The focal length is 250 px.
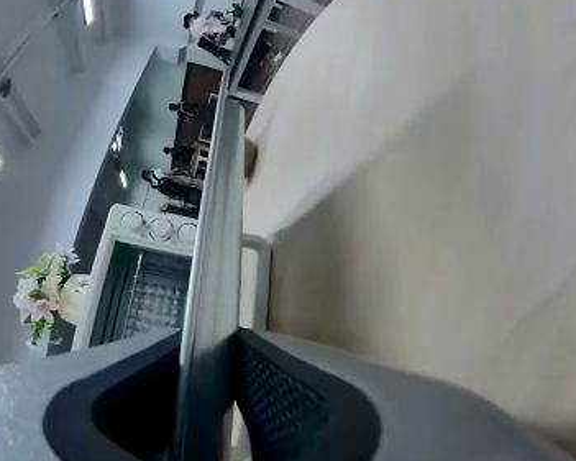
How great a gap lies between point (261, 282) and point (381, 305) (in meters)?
0.183

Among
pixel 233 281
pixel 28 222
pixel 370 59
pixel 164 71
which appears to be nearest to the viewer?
pixel 233 281

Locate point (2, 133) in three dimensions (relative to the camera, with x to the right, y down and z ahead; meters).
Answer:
(-3.672, -1.249, 1.726)

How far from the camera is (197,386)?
0.268 feet

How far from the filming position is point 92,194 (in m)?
2.757

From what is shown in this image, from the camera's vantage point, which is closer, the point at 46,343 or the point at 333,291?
the point at 333,291

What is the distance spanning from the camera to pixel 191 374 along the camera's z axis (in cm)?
8.2

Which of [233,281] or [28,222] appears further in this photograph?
[28,222]

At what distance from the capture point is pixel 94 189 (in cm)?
278.4

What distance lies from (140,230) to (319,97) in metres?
0.417

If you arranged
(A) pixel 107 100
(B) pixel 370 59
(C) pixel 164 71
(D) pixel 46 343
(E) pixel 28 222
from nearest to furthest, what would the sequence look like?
(B) pixel 370 59 → (D) pixel 46 343 → (E) pixel 28 222 → (A) pixel 107 100 → (C) pixel 164 71

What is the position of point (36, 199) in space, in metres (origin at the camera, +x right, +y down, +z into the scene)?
(-3.355, -0.367, 2.249)

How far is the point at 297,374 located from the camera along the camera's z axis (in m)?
0.074

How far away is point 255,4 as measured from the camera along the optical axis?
0.996m

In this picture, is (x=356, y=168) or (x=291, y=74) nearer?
(x=356, y=168)

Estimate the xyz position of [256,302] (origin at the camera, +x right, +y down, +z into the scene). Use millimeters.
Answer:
(-36, 90, 304)

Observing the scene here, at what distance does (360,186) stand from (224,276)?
0.448 feet

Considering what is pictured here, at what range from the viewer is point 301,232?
0.272 m

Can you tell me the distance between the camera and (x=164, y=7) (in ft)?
10.122

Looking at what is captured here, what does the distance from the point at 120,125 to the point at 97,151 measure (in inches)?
25.77

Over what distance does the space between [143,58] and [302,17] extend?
11.255 ft

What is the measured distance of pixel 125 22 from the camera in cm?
312.9

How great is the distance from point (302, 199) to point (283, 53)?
3470 millimetres
